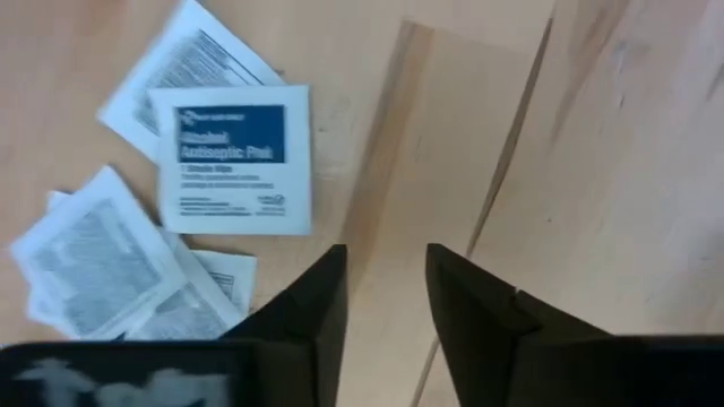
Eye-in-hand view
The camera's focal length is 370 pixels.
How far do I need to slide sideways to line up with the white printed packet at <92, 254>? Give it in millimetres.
Left 105 mm.
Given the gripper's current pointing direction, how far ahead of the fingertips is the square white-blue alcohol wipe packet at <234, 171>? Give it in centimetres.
Roughly 2 cm.
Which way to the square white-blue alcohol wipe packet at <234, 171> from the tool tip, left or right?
Left.
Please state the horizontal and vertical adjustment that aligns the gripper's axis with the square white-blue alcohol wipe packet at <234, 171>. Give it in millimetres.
Left 53 mm and up 23 mm.
